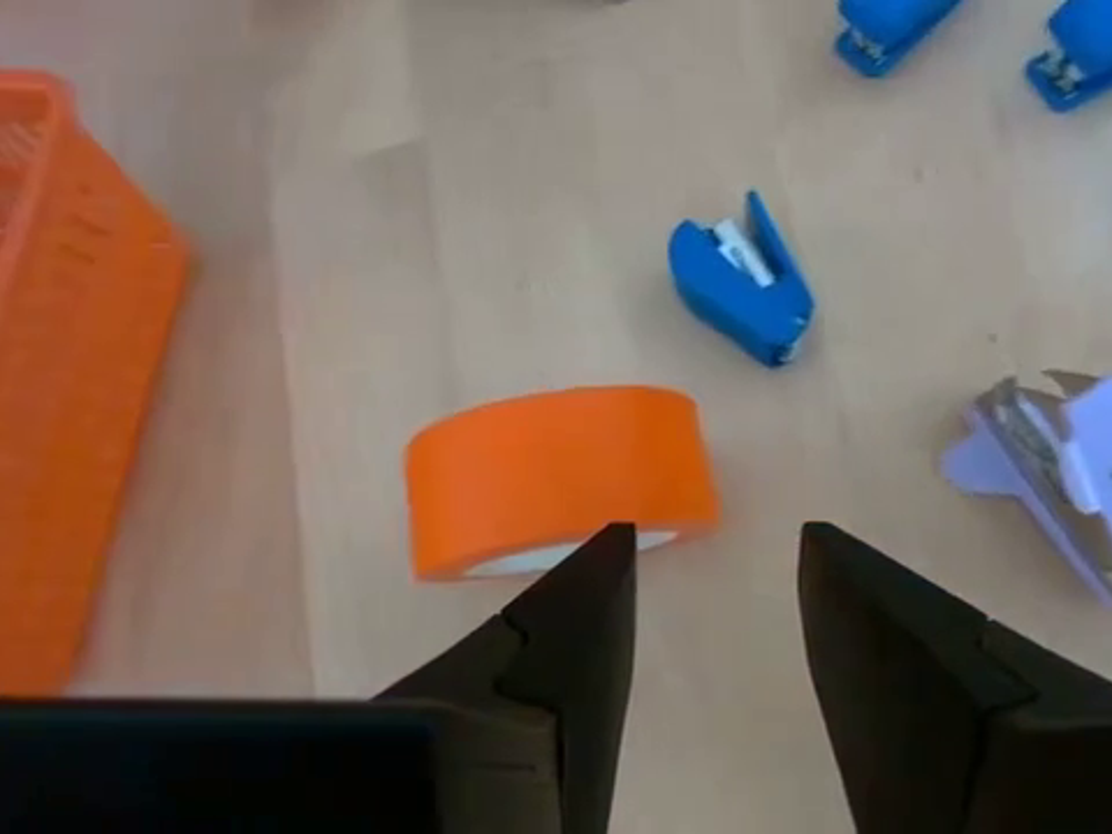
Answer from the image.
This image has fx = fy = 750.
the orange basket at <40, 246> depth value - 15.7 centimetres
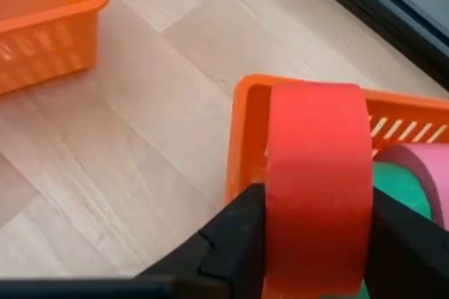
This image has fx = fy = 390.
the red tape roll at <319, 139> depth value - 9.1 centimetres
